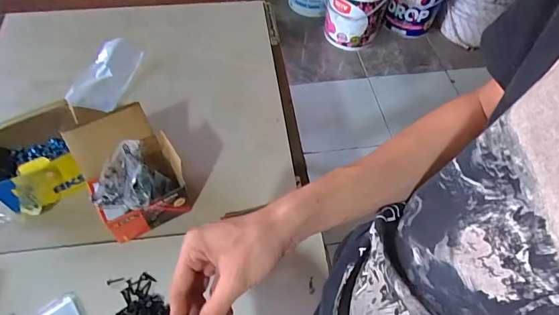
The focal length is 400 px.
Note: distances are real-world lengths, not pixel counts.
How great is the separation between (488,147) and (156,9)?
893 mm

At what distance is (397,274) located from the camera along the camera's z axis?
0.268 meters

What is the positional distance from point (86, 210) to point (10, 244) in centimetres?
12.3

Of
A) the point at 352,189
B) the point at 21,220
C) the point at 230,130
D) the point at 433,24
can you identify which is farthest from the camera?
the point at 433,24

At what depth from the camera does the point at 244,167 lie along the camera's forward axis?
2.379 ft

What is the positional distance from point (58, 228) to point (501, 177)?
63.3cm

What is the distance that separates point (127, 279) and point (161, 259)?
0.182 feet

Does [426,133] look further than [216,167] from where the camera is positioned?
No

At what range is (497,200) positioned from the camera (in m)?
0.241

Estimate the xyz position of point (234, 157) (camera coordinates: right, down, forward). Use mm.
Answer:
(-84, -1, 733)

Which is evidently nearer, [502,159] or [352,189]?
[502,159]

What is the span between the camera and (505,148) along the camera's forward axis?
23.2cm

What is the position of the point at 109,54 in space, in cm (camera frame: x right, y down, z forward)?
(-36.3, -22.0, 84.5)

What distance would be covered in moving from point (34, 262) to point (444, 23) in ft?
6.832

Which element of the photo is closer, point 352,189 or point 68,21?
point 352,189

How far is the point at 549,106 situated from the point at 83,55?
0.878m

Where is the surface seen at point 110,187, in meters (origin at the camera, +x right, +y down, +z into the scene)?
(-0.242, 0.044, 0.566)

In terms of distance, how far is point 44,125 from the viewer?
652mm

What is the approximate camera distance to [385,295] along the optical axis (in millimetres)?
282

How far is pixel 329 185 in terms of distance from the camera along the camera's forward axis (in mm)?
354

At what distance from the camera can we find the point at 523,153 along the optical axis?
8.62 inches

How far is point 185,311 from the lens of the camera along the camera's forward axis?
0.328 meters

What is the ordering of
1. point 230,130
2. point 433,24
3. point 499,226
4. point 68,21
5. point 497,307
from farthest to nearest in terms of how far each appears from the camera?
point 433,24 > point 68,21 > point 230,130 > point 499,226 > point 497,307
